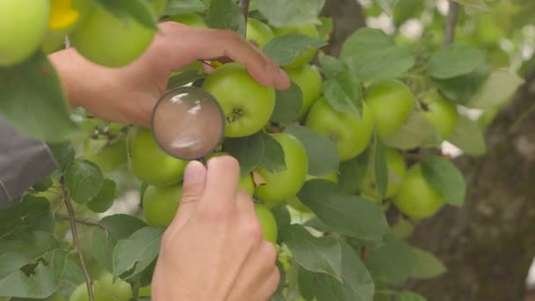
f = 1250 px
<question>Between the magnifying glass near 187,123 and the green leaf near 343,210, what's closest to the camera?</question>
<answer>the magnifying glass</answer>
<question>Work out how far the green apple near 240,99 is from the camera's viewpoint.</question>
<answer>around 42.0 inches</answer>
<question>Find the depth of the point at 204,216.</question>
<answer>around 38.6 inches</answer>
